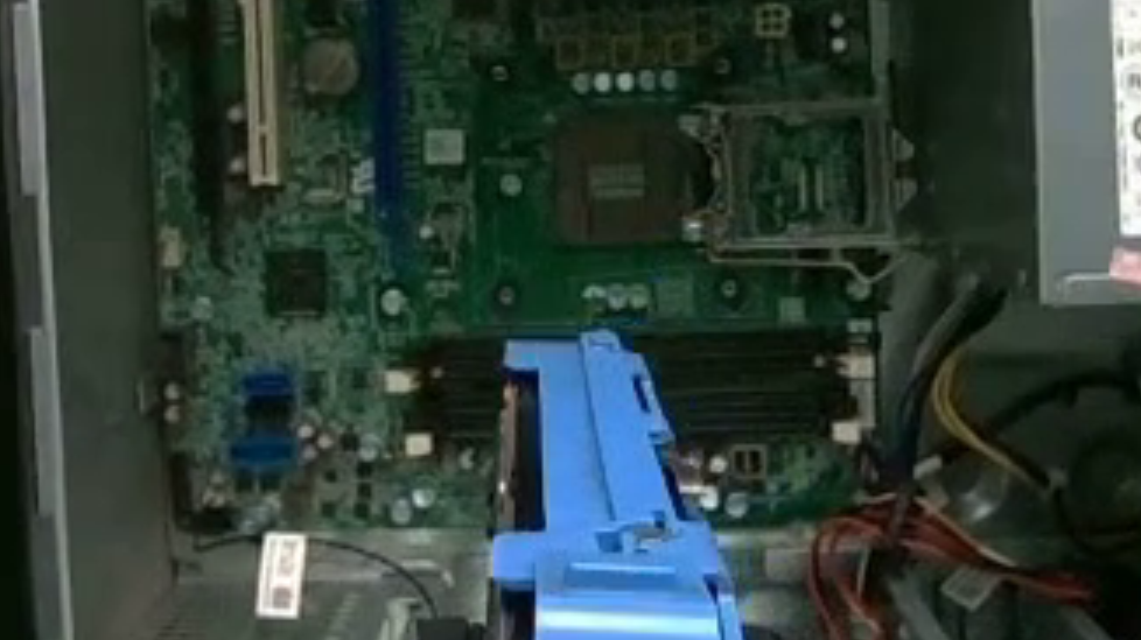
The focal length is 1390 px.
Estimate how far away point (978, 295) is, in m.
0.452
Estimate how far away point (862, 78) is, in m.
0.462
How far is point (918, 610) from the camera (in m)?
0.415
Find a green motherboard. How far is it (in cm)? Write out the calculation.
Location: (488, 96)
Edges: (158, 184), (900, 174)
Size in pixels = sqrt((900 - 158)^2 + (184 - 174)^2) = 742 px
True size ≈ 24.9 cm
Distance from the camera = focal length * true size / size in pixels = 1390 * 24.9 / 742 = 46.6 cm
